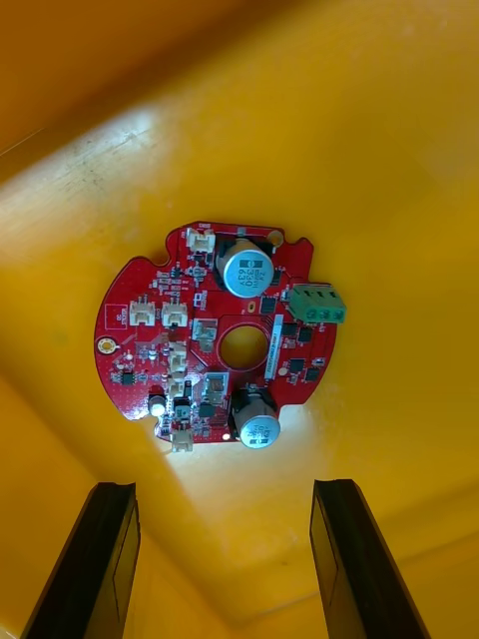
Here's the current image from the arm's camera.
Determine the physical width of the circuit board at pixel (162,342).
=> about 8.5 centimetres
